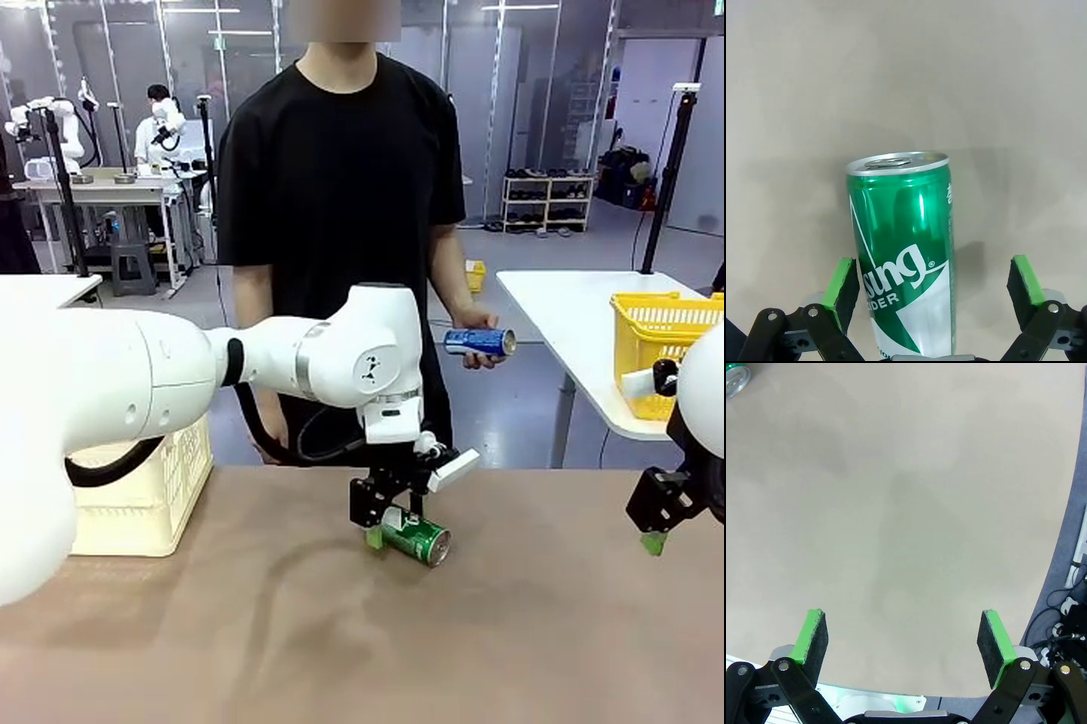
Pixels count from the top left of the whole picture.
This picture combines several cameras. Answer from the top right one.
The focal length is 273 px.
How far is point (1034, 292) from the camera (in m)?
0.100
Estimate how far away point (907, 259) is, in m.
0.118
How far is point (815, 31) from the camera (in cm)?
14.0
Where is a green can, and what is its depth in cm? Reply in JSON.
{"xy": [903, 249], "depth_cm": 11.7}
